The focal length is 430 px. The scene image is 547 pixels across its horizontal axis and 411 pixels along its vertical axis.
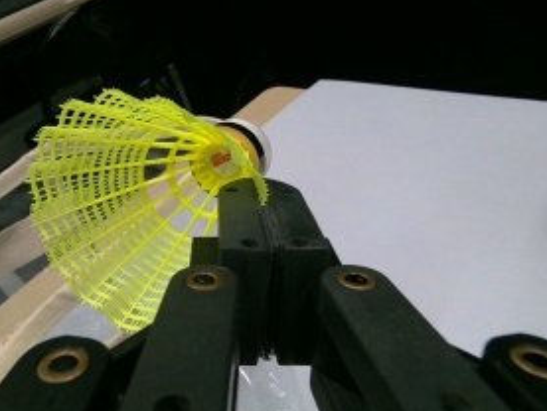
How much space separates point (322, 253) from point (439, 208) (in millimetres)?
383

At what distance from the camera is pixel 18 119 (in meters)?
1.367

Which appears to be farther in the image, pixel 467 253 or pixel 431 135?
pixel 431 135

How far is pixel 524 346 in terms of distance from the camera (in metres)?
0.065

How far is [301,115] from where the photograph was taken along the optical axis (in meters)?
0.621

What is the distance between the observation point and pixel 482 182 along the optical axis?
0.457 metres

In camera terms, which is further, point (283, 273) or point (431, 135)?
point (431, 135)

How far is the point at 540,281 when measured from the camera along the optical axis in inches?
14.08

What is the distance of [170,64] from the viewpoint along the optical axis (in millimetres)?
1411

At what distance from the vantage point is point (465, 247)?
39.4 centimetres

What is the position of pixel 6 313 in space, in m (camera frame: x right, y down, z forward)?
(-0.283, 0.114, 0.421)

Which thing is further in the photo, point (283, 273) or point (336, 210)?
point (336, 210)

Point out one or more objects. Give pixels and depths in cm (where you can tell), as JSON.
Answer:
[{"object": "white sheet", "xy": [478, 194], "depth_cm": 44.4}, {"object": "shuttlecock", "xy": [125, 202]}]

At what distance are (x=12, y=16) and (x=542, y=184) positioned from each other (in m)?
1.285

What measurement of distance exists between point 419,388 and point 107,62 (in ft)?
4.726

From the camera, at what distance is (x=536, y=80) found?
0.925 m

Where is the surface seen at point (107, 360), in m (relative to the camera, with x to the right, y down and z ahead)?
(-0.024, 0.022, 0.059)

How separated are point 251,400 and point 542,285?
241 mm
